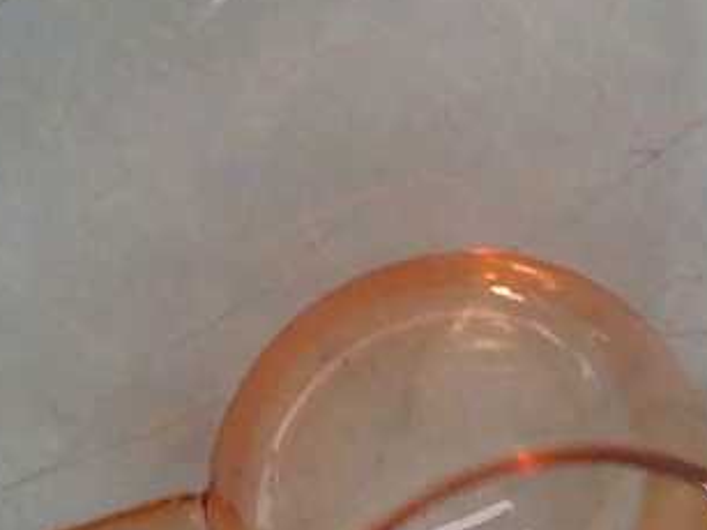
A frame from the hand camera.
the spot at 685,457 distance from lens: 7.8 inches
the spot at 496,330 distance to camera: 7.6 inches
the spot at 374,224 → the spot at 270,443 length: 2.0 inches
